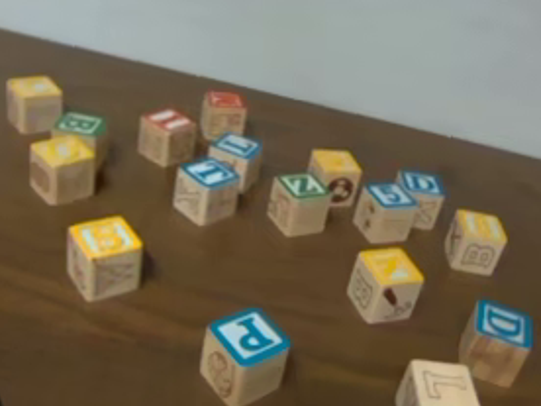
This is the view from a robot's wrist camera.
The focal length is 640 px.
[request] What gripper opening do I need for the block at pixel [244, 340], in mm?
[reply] 44 millimeters
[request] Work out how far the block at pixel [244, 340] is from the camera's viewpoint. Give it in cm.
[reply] 29.5 centimeters
